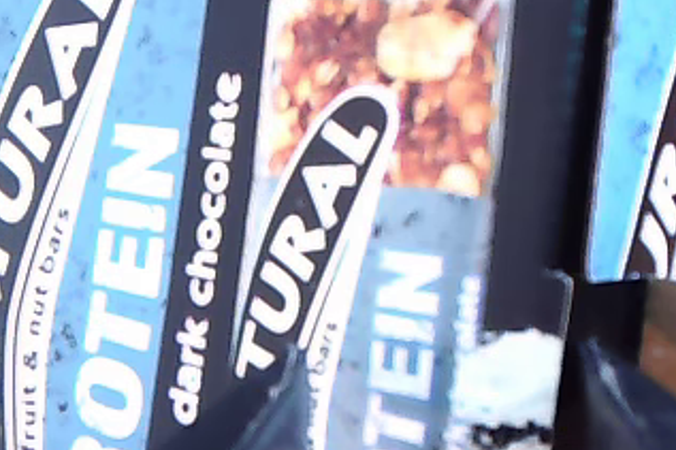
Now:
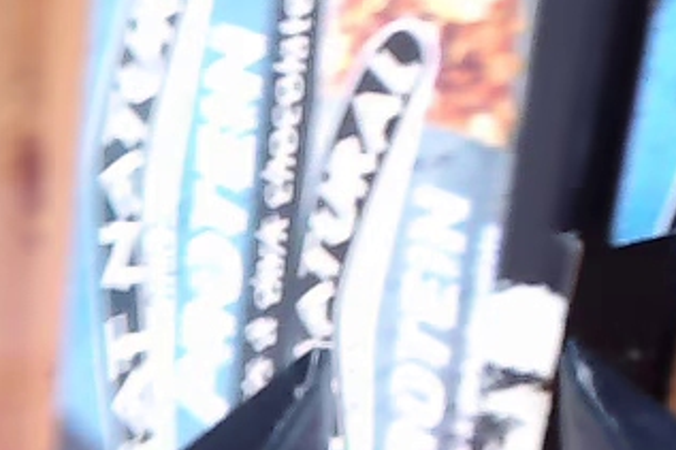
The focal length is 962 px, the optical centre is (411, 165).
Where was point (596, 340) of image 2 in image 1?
moved
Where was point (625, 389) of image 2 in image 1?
on the gripper
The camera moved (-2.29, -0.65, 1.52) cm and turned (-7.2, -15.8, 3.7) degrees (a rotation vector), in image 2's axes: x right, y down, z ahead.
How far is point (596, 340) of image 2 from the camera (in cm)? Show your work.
In image 1: it moved, so can't triangulate
Depth by eye ≈ 13.8 cm
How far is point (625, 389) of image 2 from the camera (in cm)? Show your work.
In image 1: it moves with the camera, so can't triangulate
Depth by eye ≈ 11.4 cm
